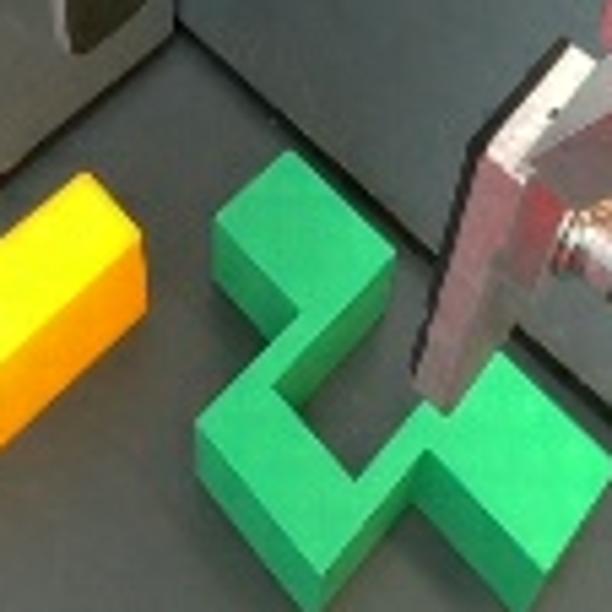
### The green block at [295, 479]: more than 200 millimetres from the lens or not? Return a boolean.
True

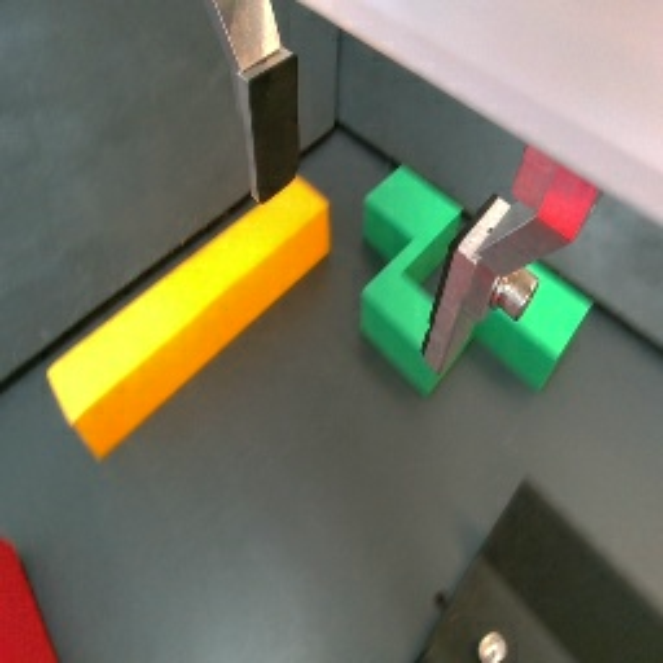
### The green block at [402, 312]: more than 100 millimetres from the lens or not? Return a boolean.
True

